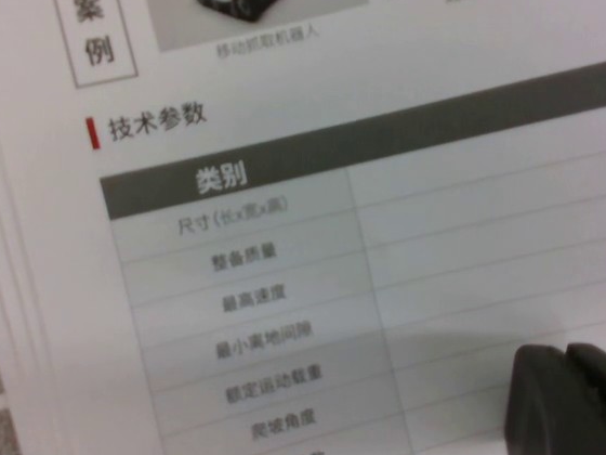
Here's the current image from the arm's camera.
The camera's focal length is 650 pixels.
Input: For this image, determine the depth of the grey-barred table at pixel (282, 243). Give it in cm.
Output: 12.9
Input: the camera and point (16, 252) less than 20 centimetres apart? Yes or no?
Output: Yes.
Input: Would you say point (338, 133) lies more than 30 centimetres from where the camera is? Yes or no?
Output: No.
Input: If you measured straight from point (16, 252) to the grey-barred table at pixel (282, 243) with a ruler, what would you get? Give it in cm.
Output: 5.1
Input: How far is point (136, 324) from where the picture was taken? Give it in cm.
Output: 12.7
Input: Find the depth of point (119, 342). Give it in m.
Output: 0.127
